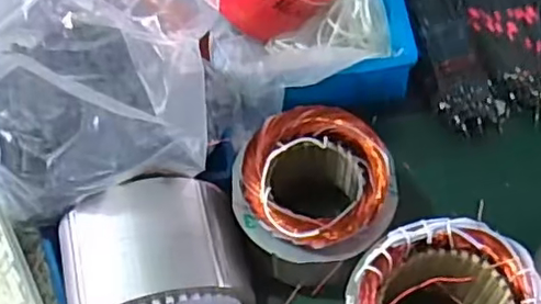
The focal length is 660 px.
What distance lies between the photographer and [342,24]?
721 mm

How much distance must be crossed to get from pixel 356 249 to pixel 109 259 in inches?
8.16

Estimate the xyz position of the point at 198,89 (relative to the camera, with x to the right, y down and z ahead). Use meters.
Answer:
(-0.055, -0.047, 0.509)

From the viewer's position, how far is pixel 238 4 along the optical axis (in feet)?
2.312

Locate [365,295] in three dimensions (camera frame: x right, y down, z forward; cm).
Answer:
(7.2, 10.9, 48.7)

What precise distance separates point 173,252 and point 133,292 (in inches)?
1.74

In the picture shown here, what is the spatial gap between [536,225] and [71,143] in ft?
1.590

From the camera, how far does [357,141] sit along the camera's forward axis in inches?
23.51

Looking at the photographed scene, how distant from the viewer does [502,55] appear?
748 mm

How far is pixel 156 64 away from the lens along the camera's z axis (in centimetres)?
57.4

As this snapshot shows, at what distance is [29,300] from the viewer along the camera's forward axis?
0.579 metres

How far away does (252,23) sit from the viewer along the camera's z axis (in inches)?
28.24

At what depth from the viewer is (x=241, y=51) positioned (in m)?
0.691

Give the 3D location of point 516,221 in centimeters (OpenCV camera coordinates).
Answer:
(26.9, 7.6, 70.6)

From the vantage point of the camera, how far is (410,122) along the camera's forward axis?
74.8cm
